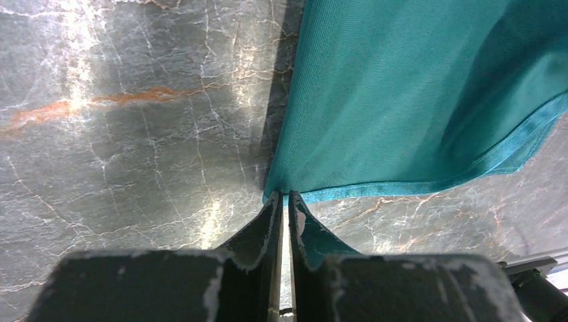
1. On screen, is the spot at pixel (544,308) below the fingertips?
Yes
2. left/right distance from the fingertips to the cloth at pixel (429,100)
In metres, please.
Right: 0.086 metres
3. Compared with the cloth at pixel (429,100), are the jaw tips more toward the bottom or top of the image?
Bottom
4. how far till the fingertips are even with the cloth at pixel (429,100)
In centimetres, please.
5.6 centimetres
